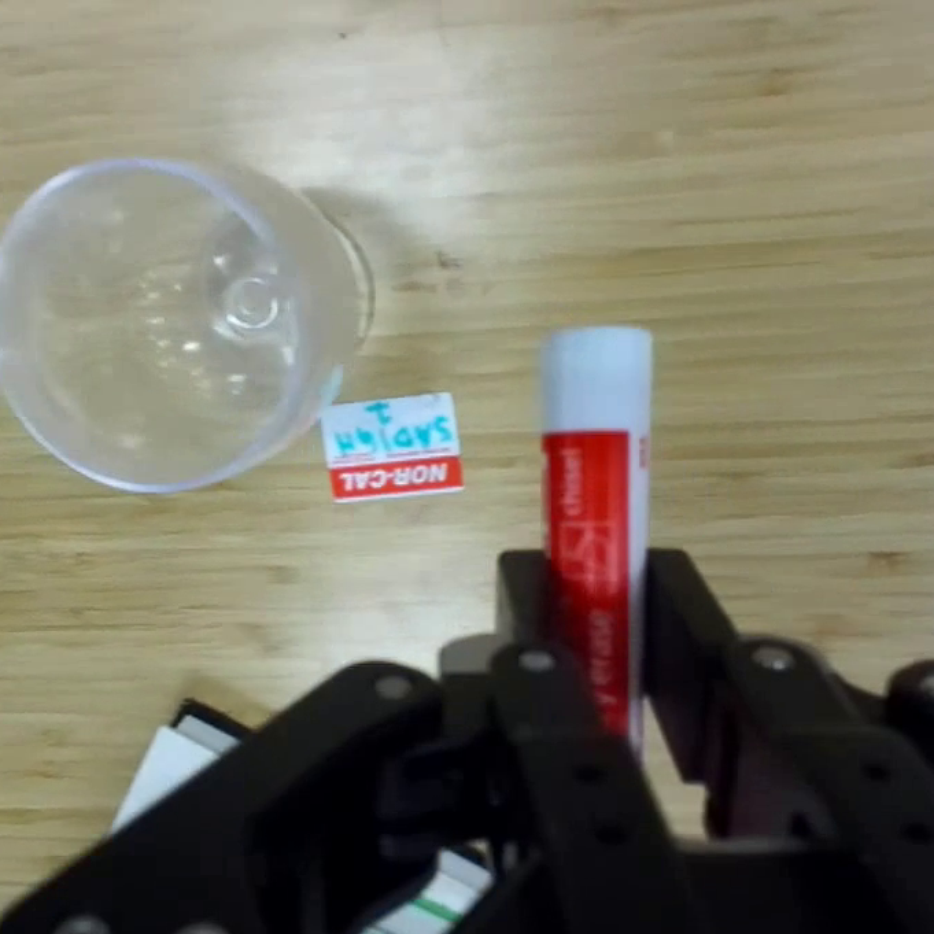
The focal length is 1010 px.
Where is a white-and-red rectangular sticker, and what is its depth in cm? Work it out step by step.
Pixel: (394, 447)
Edges: (326, 454), (459, 441)
Size in pixels = √((459 - 326)² + (454 - 441)²) = 134 px
Actual size ≈ 5.2 cm
Depth = focal length × actual size / size in pixels = 1010 × 5.2 / 134 = 39.2 cm
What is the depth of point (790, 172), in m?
0.336
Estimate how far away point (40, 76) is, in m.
0.359
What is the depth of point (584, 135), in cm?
34.1
